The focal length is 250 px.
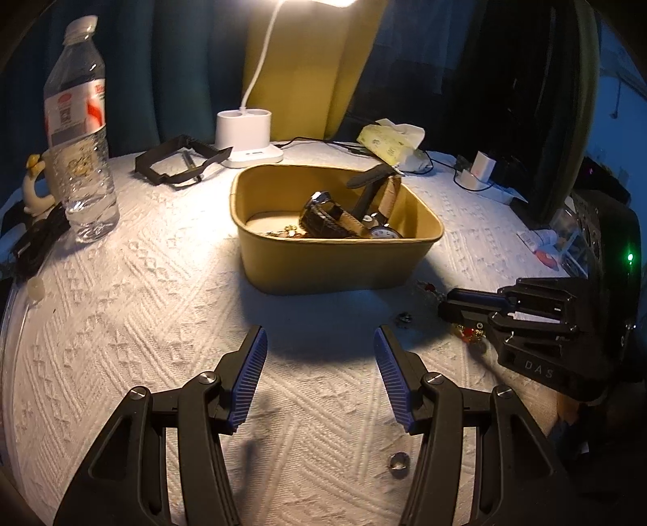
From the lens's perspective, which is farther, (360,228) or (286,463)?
(360,228)

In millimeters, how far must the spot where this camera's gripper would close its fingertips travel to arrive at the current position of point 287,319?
40

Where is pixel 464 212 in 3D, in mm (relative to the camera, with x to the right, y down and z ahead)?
(235, -85, 350)

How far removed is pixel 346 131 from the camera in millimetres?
507

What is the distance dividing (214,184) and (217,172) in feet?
0.125

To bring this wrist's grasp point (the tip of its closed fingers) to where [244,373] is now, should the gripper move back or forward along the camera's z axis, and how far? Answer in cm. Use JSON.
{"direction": "back", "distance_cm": 4.8}

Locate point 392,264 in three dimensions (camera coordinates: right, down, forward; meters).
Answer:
(0.052, 0.000, 0.176)

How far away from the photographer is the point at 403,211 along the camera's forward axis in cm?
23.6

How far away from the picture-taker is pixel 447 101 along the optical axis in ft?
1.764

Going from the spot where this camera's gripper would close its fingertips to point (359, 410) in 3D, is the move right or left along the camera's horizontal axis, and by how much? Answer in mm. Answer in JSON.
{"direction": "right", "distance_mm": 23}

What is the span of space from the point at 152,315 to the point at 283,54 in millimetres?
429

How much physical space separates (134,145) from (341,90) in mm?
410

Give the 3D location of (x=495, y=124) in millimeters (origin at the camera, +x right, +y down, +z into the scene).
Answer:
(601, -480, 596)

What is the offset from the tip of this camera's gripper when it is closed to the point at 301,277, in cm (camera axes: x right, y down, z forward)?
(-1.3, -2.6, 3.4)

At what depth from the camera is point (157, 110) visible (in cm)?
30.4

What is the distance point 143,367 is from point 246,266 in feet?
0.327

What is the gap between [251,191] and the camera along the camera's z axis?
0.703 ft

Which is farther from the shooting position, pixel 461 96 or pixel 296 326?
pixel 461 96

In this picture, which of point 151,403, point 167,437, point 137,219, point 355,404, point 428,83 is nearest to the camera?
point 151,403

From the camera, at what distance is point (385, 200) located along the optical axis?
0.783 ft

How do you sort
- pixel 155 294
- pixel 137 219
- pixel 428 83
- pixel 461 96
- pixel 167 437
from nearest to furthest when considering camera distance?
pixel 167 437 < pixel 155 294 < pixel 137 219 < pixel 428 83 < pixel 461 96

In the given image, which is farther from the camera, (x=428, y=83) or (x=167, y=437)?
(x=428, y=83)

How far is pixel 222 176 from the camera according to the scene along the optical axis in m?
0.302

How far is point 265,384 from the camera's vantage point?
128 millimetres

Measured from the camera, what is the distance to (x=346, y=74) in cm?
37.0

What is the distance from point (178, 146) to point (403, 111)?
1.714ft

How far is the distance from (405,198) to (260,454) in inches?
9.52
